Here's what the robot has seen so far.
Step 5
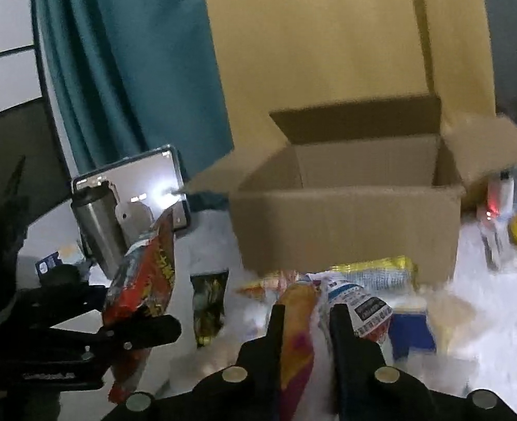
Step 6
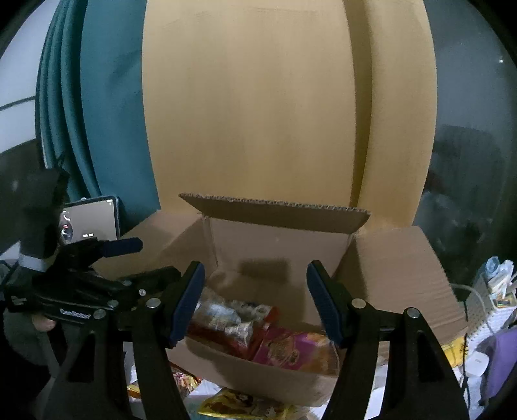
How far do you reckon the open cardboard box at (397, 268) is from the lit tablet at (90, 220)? Straight line: 601 mm.
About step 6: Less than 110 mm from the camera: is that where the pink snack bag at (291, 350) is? No
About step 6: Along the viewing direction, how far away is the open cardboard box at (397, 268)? Estimated at 194 mm.
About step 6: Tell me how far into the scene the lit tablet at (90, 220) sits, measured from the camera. Looks like 359 mm.
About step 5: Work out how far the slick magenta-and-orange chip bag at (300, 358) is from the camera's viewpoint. Approximately 88 mm.
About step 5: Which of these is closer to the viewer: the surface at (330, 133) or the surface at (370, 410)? It looks like the surface at (370, 410) is nearer.
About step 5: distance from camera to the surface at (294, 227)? The surface at (294, 227) sits about 358 mm away.
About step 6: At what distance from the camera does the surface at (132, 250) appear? 207 mm.
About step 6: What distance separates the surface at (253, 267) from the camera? Roughly 389 mm.
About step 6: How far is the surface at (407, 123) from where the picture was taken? I'd say 168 mm.
